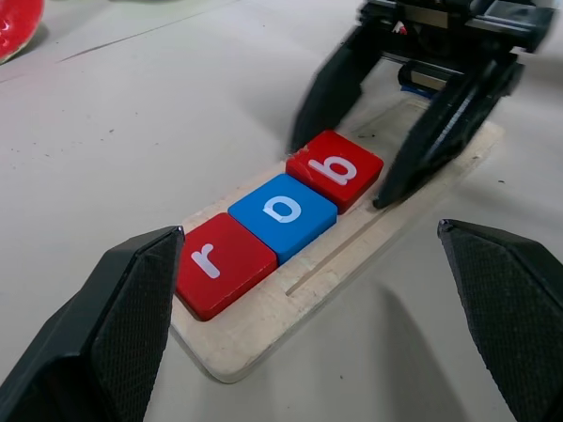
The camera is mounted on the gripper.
(1) Is it the wooden tray seen at (355, 257) or the spot at (393, 29) that's farther from the camera? Tell me briefly.
Solution: the spot at (393, 29)
(2) Need depth of the spot at (419, 409) from the camera. Measure in centimetres. No need to be exact. Tell me briefly.
Solution: Approximately 10 centimetres.
(3) Pick the farther one: the spot at (184, 92) or the spot at (390, 190). Answer in a sentence.
Solution: The spot at (184, 92) is further away.
(4) Work out how much farther the spot at (303, 275) lies from the camera than the spot at (237, 367) does. Measure in centimetres. No need to be exact. Tell me briefly.
Solution: Around 2 centimetres, I think.
